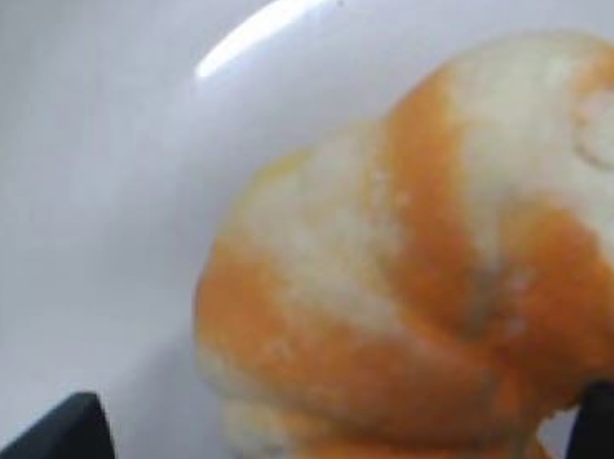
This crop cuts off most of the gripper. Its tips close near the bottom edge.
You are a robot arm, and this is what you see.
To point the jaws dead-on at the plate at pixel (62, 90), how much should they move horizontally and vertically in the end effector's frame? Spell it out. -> Left by six centimetres; up by four centimetres.
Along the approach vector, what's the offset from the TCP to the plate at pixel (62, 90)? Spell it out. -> Seven centimetres.
